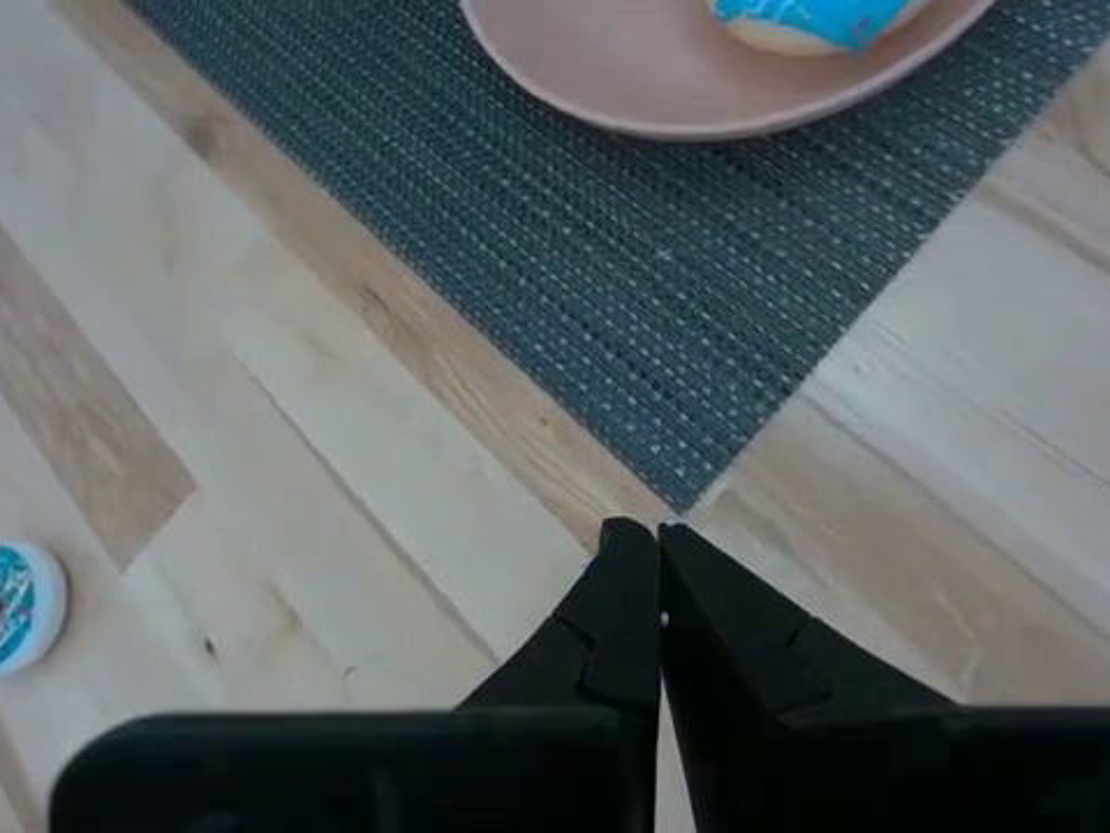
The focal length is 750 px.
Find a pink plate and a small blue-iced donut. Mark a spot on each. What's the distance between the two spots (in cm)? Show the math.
Pink plate: at (639, 65), depth ≈ 25.2 cm
Small blue-iced donut: at (3, 612), depth ≈ 27.4 cm
Gap across the image ≈ 30.0 cm
Depth gap = 27.4 - 25.2 = 2.2 cm
Total distance = √(gap across the image² + depth gap²) = √(30.0² + 2.2²) = 30.1 cm
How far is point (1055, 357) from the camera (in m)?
0.205
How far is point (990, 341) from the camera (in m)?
0.211
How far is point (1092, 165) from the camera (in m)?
0.212
